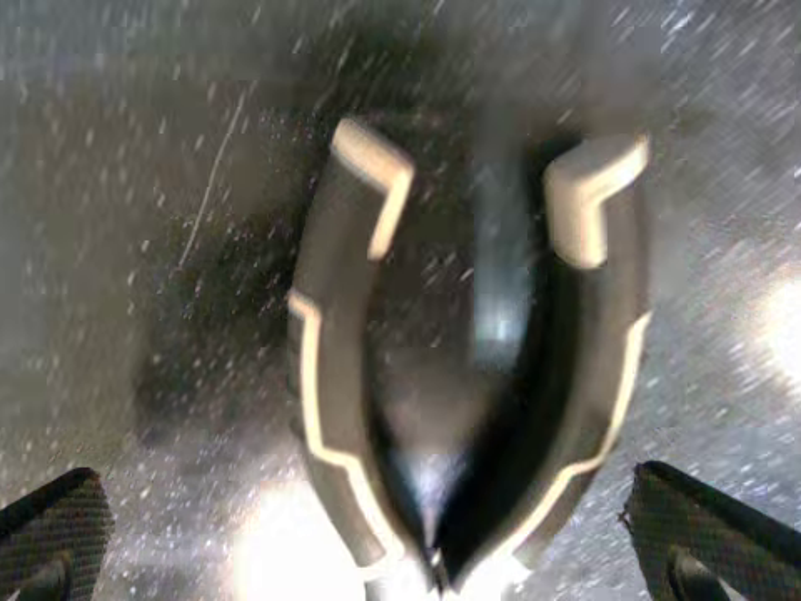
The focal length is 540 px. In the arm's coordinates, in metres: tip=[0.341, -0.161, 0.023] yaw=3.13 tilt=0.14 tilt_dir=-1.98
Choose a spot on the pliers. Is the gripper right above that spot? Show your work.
Pliers: at (336, 384)
Where the gripper would land: (357, 479)
Offset right in the picture: about -0.004 m
Offset up in the picture: about 0.020 m
Picture right, in the arm's axes = (cos(yaw), sin(yaw)) = (cos(3.13), sin(3.13)) = (-1.000, 0.012)
Picture up, in the arm's axes = (-sin(yaw), cos(yaw)) = (-0.012, -1.000)
Move = offset right * picture right + offset up * picture up = -0.004 * (-1.000, 0.012) + 0.020 * (-0.012, -1.000) = (0.004, -0.020) m
New position = tip + move = (0.341, -0.161) + (0.004, -0.020) = (0.345, -0.181) m
Length of the move = sqrt(0.004^2 + (-0.020)^2) = 0.02040 m
Lined up (within 0.02 m)? 0.02040 >= 0.02, so no
